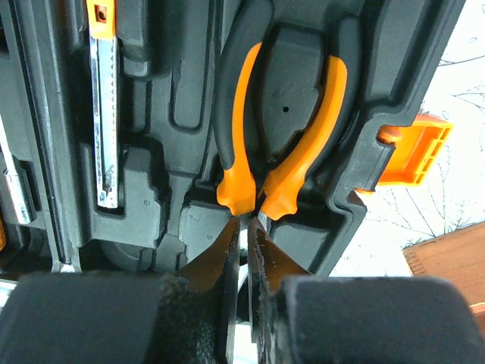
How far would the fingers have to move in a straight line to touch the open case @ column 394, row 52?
About 3.8 inches
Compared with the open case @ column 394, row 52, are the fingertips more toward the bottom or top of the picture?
Bottom
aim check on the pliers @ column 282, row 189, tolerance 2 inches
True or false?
True
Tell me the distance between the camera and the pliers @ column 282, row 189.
About 5.7 inches
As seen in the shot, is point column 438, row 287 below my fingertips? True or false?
True
